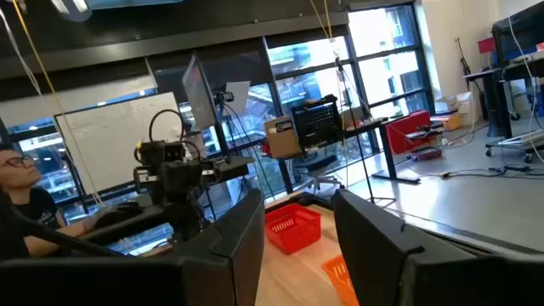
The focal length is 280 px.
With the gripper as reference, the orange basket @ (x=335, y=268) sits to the right.
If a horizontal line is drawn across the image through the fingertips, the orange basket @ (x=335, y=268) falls below it.
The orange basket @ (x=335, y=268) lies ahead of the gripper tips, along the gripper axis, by 0.24 meters.
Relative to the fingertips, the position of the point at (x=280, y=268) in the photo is lower.
